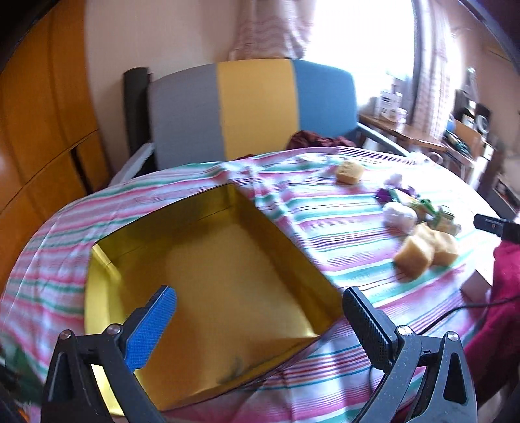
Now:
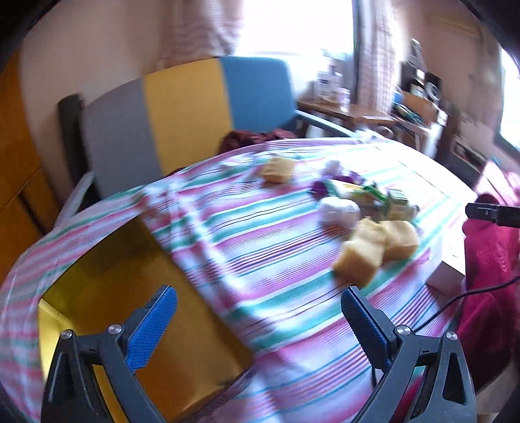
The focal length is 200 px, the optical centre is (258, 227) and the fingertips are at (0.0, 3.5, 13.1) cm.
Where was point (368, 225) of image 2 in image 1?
[424, 229]
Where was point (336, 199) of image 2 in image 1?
[399, 205]
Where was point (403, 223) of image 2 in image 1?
[448, 235]
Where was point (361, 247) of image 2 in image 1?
[420, 243]
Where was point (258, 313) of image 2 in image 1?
[337, 282]
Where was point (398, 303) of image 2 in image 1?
[439, 298]
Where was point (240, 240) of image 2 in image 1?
[320, 223]
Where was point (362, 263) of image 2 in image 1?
[419, 257]
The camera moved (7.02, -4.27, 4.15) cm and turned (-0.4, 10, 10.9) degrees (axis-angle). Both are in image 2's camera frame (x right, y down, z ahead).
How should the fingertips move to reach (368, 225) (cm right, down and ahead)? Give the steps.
Match in image 1: (424, 229)
Lens distortion: too large to triangulate
Depth by eye ≈ 23.8 cm
Right of the camera ≈ 14.7 cm
Down from the camera ≈ -0.3 cm
Offset = (right, down, depth) − fingertips = (14.7, -0.3, 23.8) − (0.0, 3.5, 13.1) = (14.7, -3.8, 10.7) cm
Between the fingers? no
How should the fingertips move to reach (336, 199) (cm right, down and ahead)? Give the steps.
Match in image 1: (399, 205)
Lens distortion: too large to triangulate
Depth by eye ≈ 30.6 cm
Right of the camera ≈ 12.6 cm
Down from the camera ≈ -4.6 cm
Offset = (right, down, depth) − fingertips = (12.6, -4.6, 30.6) − (0.0, 3.5, 13.1) = (12.6, -8.1, 17.5) cm
Between the fingers? no
